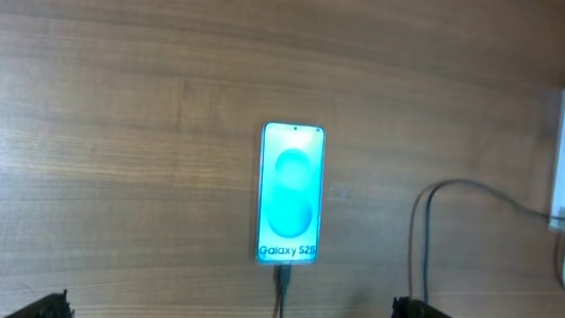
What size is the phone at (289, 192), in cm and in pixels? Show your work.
Physical size ≈ 14.7 cm
Edge pixels: (285, 263), (294, 124)
Size in pixels = sqrt((294 - 285)^2 + (263 - 124)^2) = 139 px
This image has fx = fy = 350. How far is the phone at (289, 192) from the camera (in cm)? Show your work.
Depth = focal length * physical size / size in pixels = 350 * 14.7 / 139 = 37.0 cm
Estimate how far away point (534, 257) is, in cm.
48.3
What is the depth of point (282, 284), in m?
0.374
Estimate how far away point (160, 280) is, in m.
0.339
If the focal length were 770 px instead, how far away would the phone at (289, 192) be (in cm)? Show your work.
Depth = focal length * physical size / size in pixels = 770 * 14.7 / 139 = 81.4 cm
